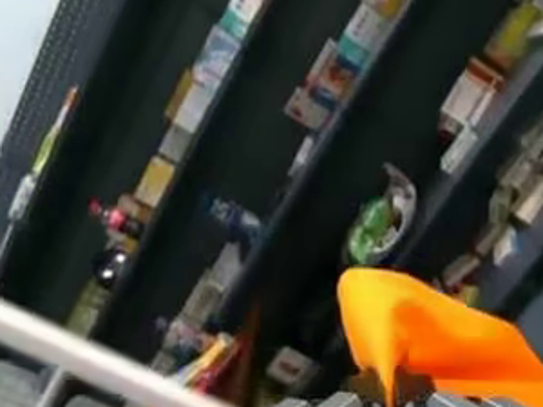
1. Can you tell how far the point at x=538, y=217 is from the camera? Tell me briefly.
About 1.65 m.
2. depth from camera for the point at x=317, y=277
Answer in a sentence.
The depth is 2.06 m.
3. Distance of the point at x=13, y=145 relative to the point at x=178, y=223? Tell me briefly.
About 0.55 m apart.
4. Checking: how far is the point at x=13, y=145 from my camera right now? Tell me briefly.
Looks like 1.97 m.
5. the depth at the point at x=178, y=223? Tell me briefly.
Maybe 2.04 m.
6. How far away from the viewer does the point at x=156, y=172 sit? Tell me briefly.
Looks like 1.83 m.
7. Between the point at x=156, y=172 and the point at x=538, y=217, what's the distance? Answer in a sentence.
They're about 1.13 m apart.
